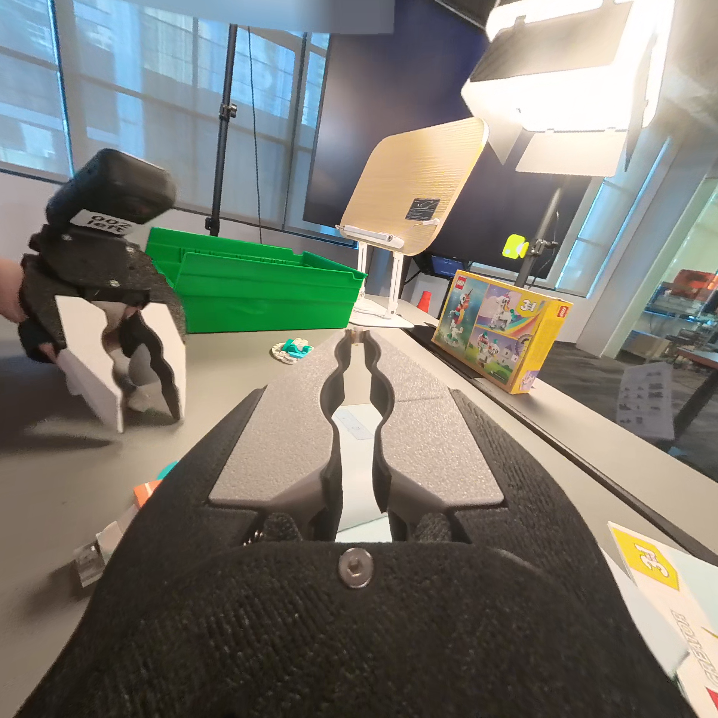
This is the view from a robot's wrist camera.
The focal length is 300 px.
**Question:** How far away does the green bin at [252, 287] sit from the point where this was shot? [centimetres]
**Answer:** 40.2 centimetres

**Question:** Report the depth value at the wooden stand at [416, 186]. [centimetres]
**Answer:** 56.7 centimetres

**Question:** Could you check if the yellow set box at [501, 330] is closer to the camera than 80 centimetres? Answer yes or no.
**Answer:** yes

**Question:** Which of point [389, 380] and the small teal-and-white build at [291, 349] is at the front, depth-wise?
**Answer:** point [389, 380]

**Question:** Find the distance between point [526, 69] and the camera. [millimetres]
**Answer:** 393 millimetres

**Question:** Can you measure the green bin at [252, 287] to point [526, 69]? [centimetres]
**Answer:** 45.9 centimetres

